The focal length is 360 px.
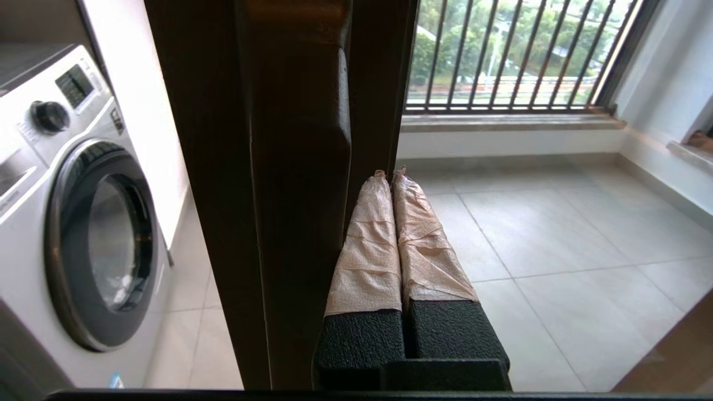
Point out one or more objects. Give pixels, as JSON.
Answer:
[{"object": "handle", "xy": [301, 167]}]

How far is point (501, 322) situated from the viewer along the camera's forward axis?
118.1 centimetres
